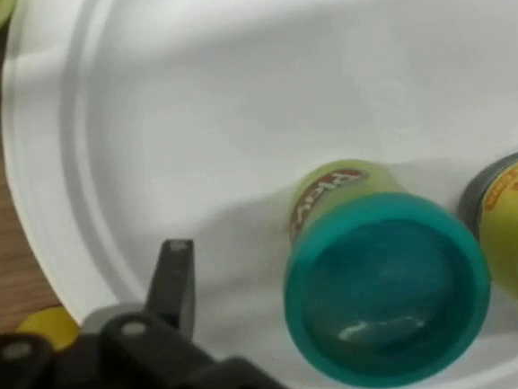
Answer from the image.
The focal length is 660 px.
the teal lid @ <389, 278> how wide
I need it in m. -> 0.05 m.
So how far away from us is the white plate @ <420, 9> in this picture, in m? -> 0.19 m.
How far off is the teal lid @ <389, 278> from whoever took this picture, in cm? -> 16 cm.
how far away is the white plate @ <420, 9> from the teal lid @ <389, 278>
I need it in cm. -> 8 cm.
